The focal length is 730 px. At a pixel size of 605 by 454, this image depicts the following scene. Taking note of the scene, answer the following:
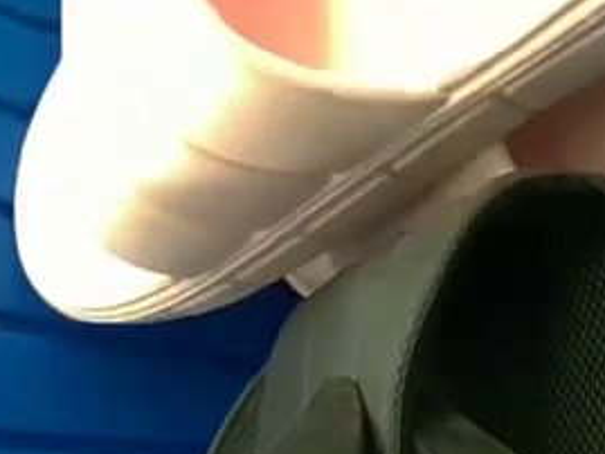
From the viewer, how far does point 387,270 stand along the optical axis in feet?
0.341

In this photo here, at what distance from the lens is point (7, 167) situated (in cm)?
20.4

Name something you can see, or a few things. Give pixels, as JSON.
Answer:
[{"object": "pink slide", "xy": [320, 75]}]

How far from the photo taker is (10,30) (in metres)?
0.215

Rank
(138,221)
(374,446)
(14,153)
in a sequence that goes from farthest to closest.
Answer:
(14,153) > (138,221) > (374,446)

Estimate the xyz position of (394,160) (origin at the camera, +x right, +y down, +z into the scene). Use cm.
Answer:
(1.6, -1.2, 13.1)

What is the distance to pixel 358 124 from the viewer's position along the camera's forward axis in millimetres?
122

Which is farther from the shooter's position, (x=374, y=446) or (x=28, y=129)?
(x=28, y=129)

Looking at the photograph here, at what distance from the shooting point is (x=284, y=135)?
0.406 feet

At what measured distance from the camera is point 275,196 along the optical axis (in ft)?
0.455

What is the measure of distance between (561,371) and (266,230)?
2.56 inches

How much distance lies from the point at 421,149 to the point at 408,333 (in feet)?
0.160

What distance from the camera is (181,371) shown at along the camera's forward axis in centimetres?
22.2

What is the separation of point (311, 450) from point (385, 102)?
0.202 ft

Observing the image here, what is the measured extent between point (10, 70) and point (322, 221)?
0.118 metres

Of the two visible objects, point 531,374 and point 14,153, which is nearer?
point 531,374

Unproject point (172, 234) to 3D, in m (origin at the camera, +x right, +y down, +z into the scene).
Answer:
(-0.027, 0.002, 0.152)

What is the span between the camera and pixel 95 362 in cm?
20.4
